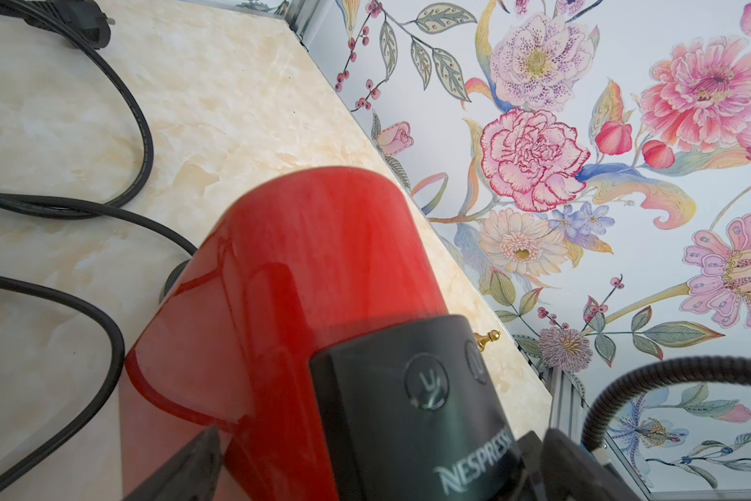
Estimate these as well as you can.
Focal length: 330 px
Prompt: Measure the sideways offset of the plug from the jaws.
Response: Left 24.2 cm

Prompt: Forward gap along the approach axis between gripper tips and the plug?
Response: 25.0 cm

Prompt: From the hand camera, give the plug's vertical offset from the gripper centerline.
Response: Up 14.2 cm

